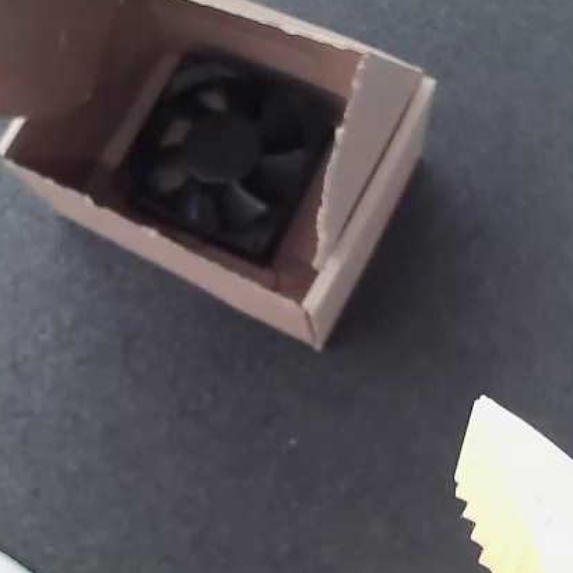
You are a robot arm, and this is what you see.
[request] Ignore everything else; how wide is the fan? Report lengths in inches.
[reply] ~3.8 inches
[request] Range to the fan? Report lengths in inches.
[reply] ~15.8 inches
